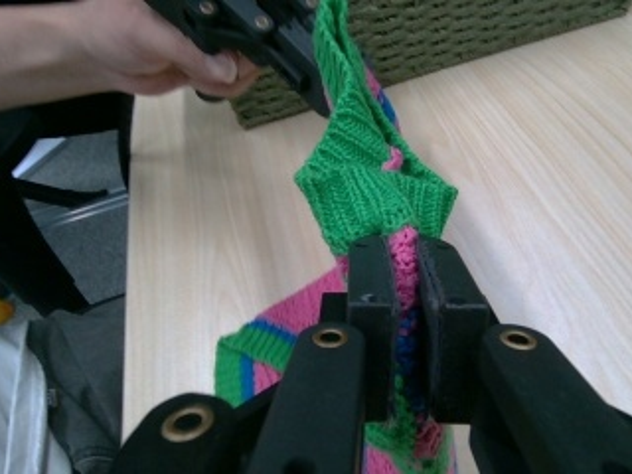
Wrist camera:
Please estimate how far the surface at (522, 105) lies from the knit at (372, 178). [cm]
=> roughly 26.4 centimeters
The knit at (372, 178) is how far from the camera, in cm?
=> roughly 13.4 centimeters
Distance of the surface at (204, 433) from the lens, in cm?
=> roughly 5.5 centimeters
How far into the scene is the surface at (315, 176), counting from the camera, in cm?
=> roughly 13.9 centimeters
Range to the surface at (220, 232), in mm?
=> roughly 328 millimeters
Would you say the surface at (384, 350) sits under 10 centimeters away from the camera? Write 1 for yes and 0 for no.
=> 1
